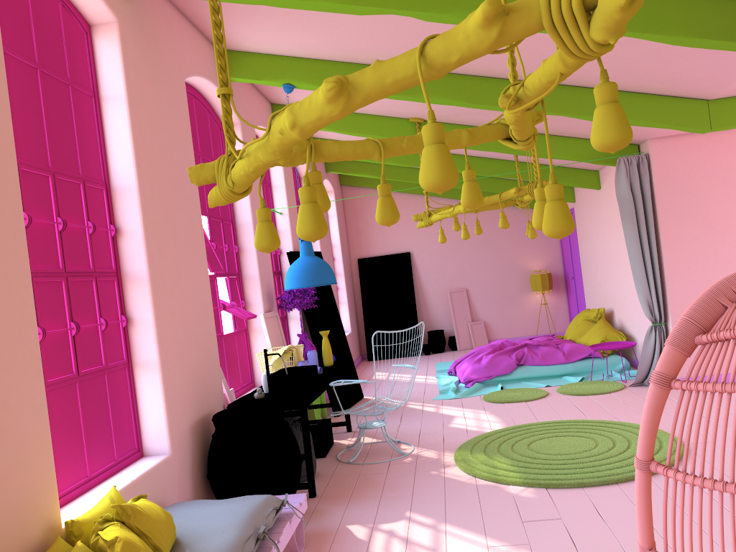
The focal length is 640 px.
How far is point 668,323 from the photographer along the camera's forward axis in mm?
7526

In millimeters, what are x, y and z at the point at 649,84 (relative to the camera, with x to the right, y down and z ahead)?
(2459, -1738, 5570)

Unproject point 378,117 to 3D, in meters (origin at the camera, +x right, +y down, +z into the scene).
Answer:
(0.13, -2.11, 8.11)

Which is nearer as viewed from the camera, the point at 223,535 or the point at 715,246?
the point at 223,535

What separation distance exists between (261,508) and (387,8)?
313 centimetres

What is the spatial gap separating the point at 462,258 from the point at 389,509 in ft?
30.9

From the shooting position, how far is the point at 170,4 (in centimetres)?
516

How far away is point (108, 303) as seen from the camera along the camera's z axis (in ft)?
13.3

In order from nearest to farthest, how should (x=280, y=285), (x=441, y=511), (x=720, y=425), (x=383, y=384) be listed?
(x=441, y=511)
(x=720, y=425)
(x=280, y=285)
(x=383, y=384)

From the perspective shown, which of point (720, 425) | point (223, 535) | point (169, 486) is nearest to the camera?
point (223, 535)

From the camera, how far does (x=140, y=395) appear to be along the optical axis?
4.23 metres

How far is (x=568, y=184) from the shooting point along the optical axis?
9.82 metres

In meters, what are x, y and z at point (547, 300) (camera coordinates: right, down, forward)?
(3.79, 0.37, 13.48)

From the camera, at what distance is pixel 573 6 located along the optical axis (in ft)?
4.66

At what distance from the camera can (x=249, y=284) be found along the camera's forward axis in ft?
22.3

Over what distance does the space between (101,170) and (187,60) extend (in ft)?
5.58

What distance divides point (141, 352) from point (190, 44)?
2839 millimetres

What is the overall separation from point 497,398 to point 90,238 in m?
5.53

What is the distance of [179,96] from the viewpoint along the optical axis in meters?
5.11

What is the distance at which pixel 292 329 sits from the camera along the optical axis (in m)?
8.57

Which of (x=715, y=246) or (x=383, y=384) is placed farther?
(x=383, y=384)

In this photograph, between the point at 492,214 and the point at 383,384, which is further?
the point at 492,214

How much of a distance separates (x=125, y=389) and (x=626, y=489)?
3.51 m
